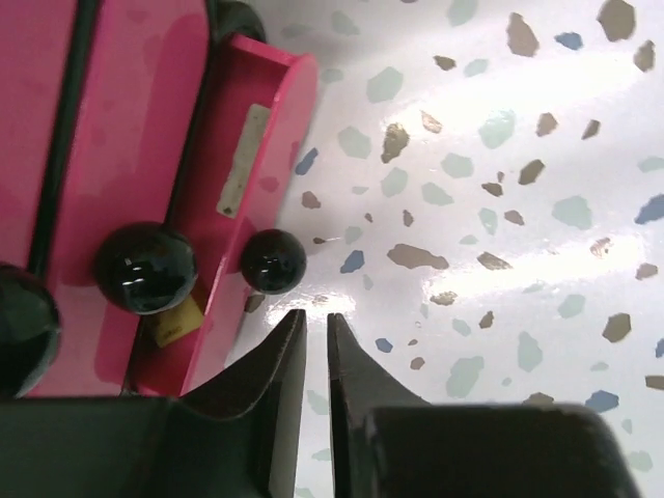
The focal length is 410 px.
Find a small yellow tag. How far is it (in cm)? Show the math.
Pixel: (169, 326)
Edge pixels: (151, 334), (200, 308)
Size in the image = sqrt((200 - 151)**2 + (334 - 308)**2) = 55 px
Real size ~ 2.9 cm
Distance from the camera = focal length * real size / size in the image = 410 * 2.9 / 55 = 21.6 cm
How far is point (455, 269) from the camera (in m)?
0.209
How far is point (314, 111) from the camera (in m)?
0.206
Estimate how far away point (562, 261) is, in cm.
20.1
